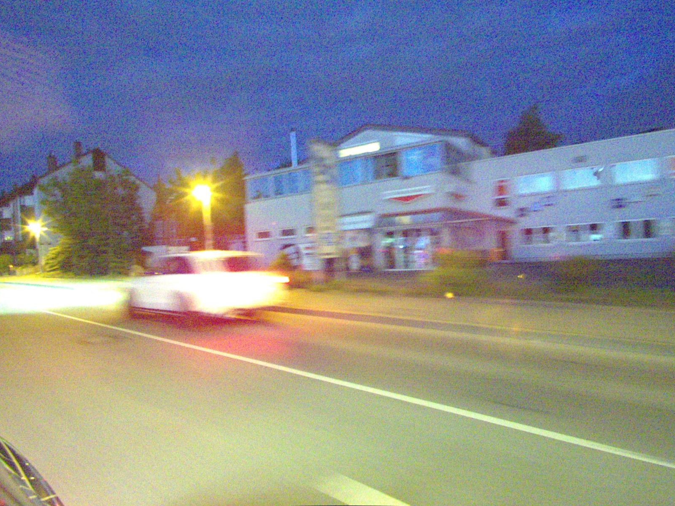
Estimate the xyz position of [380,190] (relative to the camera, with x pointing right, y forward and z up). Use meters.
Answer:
(2.55, 24.81, 3.56)

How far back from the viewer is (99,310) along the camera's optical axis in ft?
42.2

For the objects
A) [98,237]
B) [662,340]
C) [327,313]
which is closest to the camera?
[662,340]

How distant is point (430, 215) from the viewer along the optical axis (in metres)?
23.0

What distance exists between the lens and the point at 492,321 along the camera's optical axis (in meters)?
7.73

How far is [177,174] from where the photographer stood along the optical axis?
44328 mm

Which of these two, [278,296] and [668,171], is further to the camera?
[668,171]

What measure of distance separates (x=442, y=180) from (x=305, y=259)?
33.8 feet

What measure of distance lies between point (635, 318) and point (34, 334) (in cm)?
1153

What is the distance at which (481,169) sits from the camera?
2703 centimetres

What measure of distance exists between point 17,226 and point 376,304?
160ft

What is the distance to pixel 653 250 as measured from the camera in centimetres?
2217

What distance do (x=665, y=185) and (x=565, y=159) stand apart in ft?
16.5

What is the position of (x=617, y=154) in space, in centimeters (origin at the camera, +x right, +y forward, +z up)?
(1553, 2292, 528)

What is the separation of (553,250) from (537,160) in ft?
17.6

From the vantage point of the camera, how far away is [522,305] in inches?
358

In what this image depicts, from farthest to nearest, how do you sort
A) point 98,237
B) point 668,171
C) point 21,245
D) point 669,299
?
point 21,245, point 98,237, point 668,171, point 669,299

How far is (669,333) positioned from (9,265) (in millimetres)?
50524

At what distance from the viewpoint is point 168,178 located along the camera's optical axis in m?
43.7

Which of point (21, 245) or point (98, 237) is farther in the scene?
point (21, 245)

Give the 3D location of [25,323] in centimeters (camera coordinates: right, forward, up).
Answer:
(-761, 1049, -168)

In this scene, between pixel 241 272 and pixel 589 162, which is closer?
pixel 241 272

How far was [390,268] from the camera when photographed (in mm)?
24813
